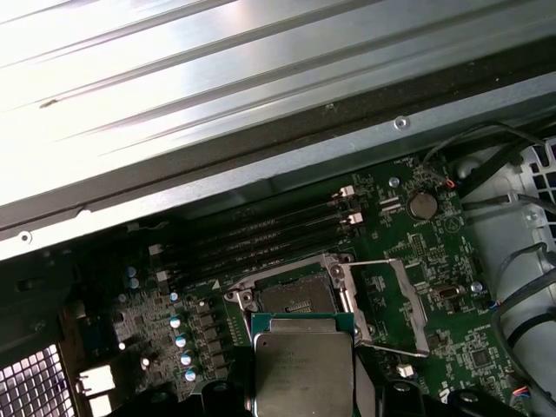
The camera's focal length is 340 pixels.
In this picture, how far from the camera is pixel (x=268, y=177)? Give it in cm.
12.0 centimeters.
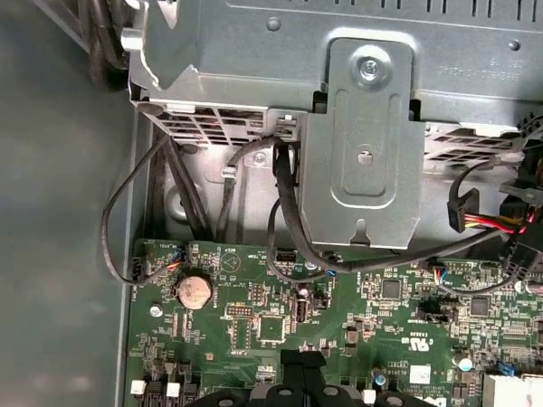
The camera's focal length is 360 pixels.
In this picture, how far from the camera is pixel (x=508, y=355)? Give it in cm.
22.3 centimeters.
